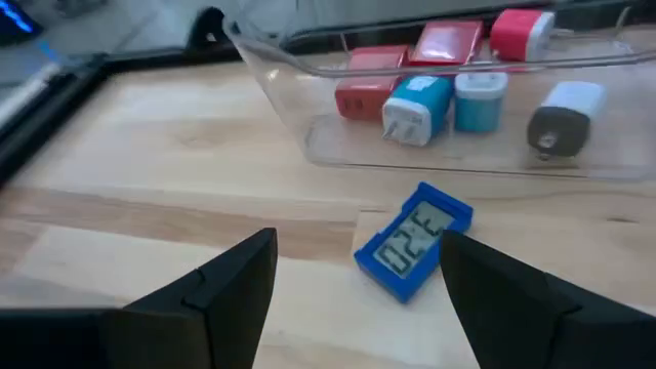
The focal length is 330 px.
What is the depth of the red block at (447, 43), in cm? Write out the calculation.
True span ~ 4.4 cm
Edge pixels: (418, 43), (480, 43)
Span in pixels = 480 - 418 = 62 px
Depth = focal length * true span / span in pixels = 330 * 4.4 / 62 = 23.4 cm
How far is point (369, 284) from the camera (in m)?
0.186
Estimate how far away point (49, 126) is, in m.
0.388
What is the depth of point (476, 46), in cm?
24.2
